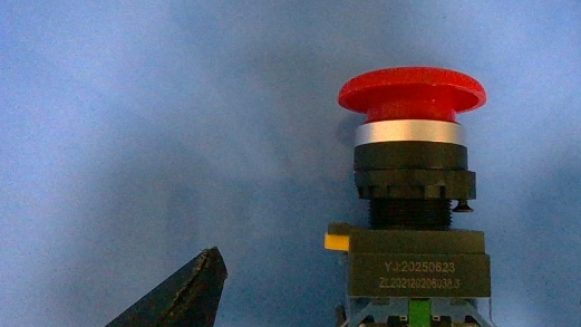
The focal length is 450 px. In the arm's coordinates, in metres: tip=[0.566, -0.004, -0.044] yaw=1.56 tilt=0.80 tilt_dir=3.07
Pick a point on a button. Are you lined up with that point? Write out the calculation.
Button: at (415, 176)
Where the gripper would land, going straight down: (395, 254)
Error right in the image ≈ 0.005 m
Error up in the image ≈ 0.017 m
Image right, in the arm's axes = (cos(yaw), sin(yaw)) = (cos(1.56), sin(1.56)) = (0.011, 1.000)
Image up, in the arm's axes = (-sin(yaw), cos(yaw)) = (-1.000, 0.011)
Move = error right × image right + error up × image up = 0.005 × (0.011, 1.000) + 0.017 × (-1.000, 0.011) = (-0.017, 0.005) m
Target = tip + move = (0.566, -0.004) + (-0.017, 0.005) = (0.549, 0.001) m
Distance to move = √((-0.017)² + 0.005²) = 0.018 m
Lined up (within 0.02 m)? 0.018 < 0.02, so yes
